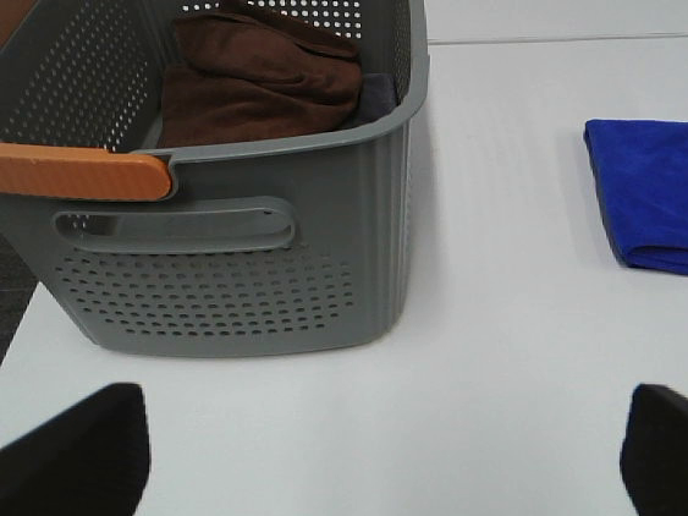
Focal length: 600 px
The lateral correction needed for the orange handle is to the left.
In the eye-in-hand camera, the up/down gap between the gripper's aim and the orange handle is 1.7 cm up.
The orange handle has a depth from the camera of 26.7 cm.
